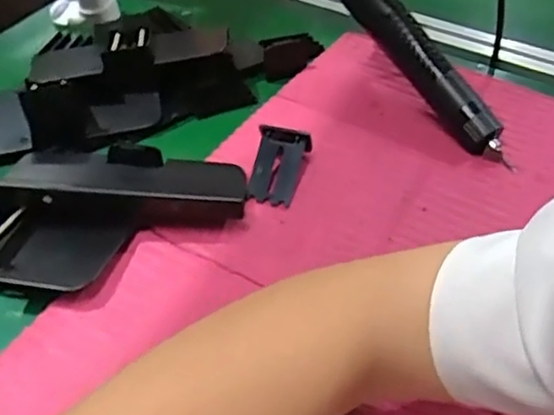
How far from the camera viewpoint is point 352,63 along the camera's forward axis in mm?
581

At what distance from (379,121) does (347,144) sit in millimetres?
40

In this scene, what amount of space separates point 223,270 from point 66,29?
35.3 centimetres

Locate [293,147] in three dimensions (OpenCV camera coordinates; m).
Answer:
(0.013, -0.045, 0.472)

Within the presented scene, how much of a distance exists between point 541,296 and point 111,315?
0.265m

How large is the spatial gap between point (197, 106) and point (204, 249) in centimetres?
16.7

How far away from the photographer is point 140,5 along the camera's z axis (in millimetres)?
674

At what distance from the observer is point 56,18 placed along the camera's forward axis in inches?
25.82

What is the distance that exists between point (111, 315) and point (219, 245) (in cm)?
8.0

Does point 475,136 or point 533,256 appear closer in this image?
point 533,256

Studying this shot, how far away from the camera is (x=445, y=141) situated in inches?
19.45

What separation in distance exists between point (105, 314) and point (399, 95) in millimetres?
301

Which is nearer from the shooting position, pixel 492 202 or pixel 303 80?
pixel 492 202

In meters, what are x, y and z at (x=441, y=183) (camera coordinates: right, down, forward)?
(0.123, -0.018, 0.464)

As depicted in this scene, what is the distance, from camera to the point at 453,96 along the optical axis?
1.599 ft

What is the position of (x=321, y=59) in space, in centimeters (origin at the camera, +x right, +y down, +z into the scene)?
(4.2, -13.7, 58.6)

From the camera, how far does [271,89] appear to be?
58.4 centimetres

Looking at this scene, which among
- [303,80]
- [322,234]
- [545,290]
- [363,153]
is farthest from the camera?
[303,80]

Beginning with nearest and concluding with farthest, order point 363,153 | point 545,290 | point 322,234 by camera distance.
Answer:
point 545,290
point 322,234
point 363,153

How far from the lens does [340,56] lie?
59.3 cm

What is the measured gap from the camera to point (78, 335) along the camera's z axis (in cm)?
39.4

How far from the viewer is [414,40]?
19.93 inches

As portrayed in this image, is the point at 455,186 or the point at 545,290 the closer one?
the point at 545,290
